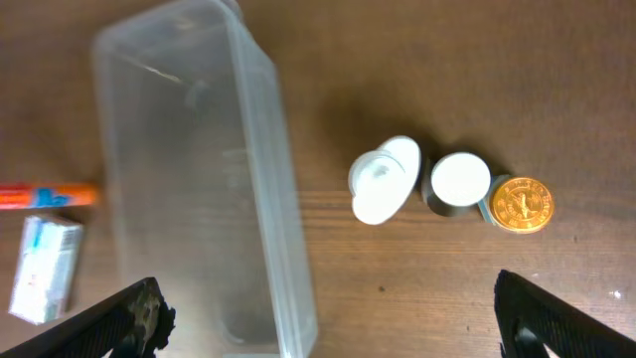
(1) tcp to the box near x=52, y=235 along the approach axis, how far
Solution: 24.0 cm.
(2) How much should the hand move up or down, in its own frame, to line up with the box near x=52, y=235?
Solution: 14.6 cm down.
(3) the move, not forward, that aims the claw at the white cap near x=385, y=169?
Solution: 3.6 cm right, 0.4 cm up.
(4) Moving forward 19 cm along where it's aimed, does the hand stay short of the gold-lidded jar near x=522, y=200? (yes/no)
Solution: No.
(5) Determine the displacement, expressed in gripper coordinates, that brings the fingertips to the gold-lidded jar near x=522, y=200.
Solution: 14.4 cm right, 3.6 cm down, 12.6 cm forward.
